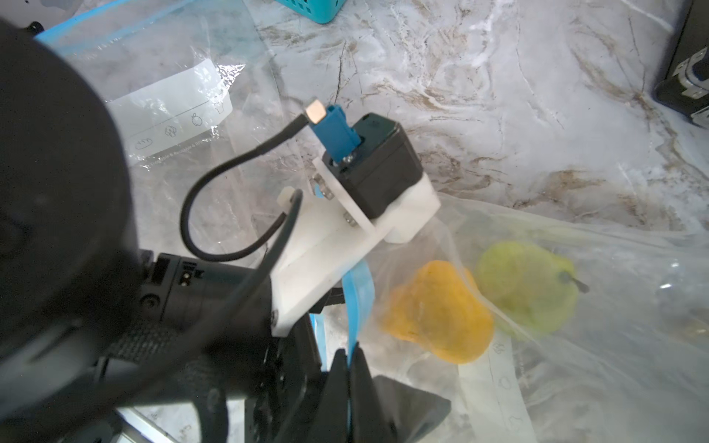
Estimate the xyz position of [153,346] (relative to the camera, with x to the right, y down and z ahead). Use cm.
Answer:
(-7.0, 4.2, 8.9)

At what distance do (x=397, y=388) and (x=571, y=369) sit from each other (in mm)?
232

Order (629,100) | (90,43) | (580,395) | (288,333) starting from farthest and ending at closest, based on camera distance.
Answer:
(90,43) > (629,100) > (580,395) > (288,333)

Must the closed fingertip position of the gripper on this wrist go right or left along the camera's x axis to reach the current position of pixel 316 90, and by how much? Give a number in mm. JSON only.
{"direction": "left", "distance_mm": 38}

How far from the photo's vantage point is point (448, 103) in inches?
10.78

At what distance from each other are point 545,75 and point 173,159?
421mm

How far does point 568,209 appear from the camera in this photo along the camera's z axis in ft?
0.819

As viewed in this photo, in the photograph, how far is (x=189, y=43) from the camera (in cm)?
29.8

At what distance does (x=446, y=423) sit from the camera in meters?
0.220

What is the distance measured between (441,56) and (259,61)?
21.1 cm

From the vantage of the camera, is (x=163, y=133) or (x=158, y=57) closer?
(x=163, y=133)

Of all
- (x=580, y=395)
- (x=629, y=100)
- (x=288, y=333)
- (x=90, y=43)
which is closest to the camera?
(x=288, y=333)

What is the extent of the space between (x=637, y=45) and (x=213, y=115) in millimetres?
476

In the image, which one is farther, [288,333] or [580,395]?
[580,395]

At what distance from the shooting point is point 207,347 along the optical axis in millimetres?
98

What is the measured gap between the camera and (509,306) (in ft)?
0.771

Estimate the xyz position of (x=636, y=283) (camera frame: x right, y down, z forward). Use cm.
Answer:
(27.3, 5.6, 23.6)

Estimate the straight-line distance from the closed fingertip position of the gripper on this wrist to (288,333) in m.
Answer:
0.031

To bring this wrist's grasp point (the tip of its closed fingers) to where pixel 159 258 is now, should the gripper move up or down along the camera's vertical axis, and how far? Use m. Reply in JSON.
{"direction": "up", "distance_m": 0.035}

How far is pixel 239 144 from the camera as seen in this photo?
273 millimetres

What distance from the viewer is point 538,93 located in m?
0.273

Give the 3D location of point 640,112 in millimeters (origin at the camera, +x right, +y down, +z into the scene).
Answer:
(313, -108, 266)

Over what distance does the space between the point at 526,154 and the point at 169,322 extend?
12.64 inches

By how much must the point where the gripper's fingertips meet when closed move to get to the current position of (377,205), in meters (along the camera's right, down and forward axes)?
(0.011, -0.056, 0.008)

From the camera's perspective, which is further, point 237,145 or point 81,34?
point 81,34

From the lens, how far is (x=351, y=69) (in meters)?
0.285

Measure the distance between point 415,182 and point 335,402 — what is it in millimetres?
79
